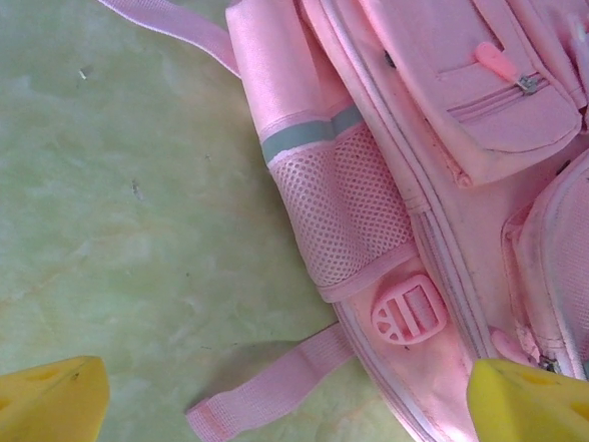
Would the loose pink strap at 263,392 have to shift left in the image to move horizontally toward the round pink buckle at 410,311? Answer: No.
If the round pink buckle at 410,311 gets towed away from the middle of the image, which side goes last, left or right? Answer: Left.
